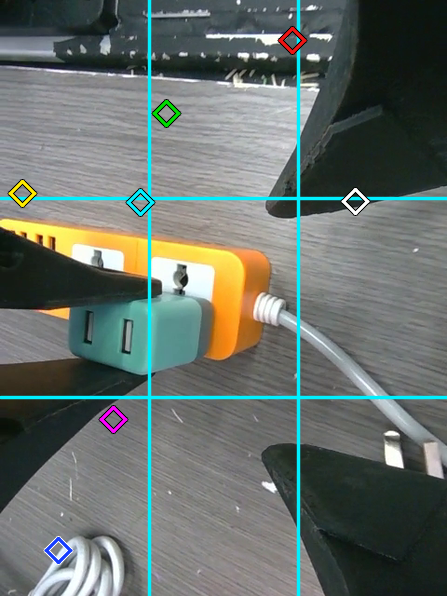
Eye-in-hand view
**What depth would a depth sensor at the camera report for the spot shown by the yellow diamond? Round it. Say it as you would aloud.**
twenty-six centimetres

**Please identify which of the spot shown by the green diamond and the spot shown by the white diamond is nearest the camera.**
the spot shown by the white diamond

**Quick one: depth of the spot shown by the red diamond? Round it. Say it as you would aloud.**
eighteen centimetres

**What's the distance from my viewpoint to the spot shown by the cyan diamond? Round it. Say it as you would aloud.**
twenty-three centimetres

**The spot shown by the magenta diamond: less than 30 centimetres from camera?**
yes

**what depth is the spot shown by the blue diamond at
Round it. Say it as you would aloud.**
twenty-nine centimetres

